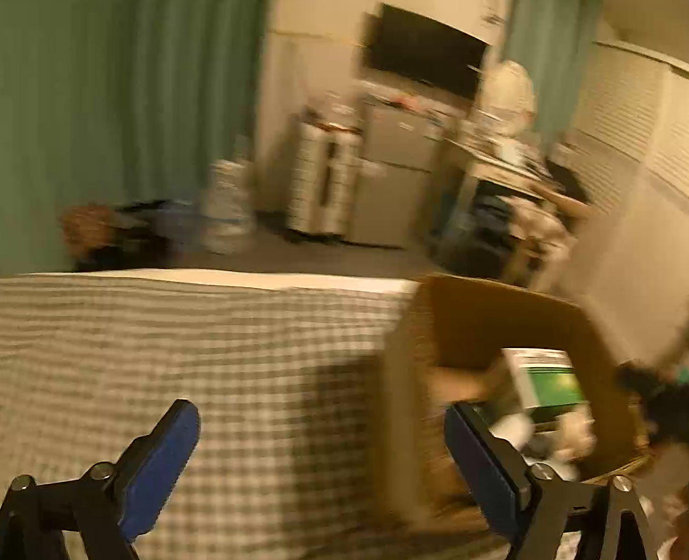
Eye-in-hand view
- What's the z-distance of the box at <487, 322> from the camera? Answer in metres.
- 0.36 m.
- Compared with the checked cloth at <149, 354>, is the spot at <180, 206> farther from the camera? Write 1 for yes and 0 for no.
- 1
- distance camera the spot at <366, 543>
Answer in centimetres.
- 23 cm.
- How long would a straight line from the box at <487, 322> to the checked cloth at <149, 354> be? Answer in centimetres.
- 41 cm.
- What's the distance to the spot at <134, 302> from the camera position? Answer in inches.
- 15 in.
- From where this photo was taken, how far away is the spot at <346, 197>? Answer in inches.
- 65 in.
